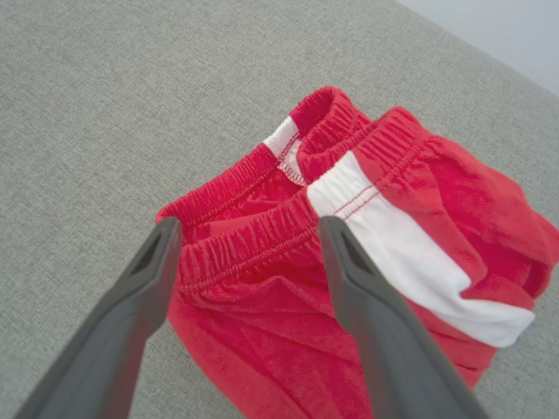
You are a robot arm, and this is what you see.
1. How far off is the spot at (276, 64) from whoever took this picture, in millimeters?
244 mm.
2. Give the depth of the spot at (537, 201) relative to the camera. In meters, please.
0.246 m.
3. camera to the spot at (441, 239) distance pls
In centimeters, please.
13.7 cm.
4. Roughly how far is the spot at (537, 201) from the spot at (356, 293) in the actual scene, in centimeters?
22.6 cm.
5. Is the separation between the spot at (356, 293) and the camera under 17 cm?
Yes.
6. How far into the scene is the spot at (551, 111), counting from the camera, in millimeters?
295 mm.
